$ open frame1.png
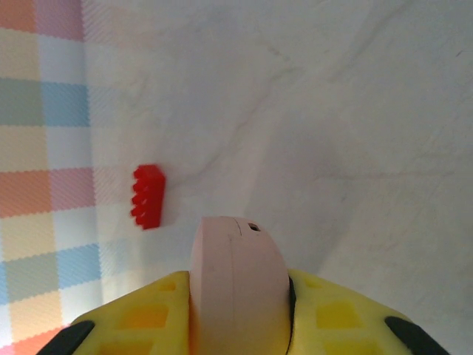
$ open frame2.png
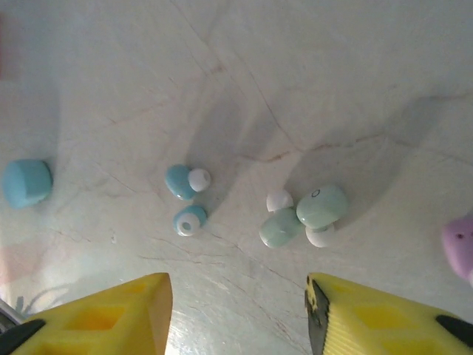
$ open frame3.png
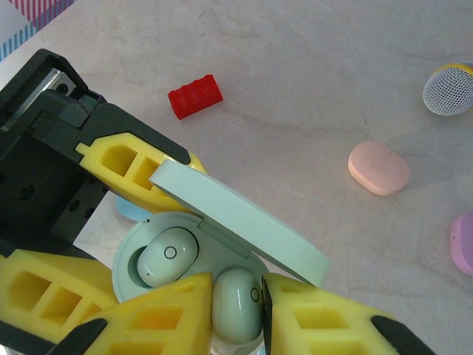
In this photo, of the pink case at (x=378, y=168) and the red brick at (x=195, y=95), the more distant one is the red brick.
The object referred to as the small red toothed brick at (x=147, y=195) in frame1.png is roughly 2.7 in long.
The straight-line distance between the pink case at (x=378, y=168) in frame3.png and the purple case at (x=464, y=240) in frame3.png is 3.7 in.
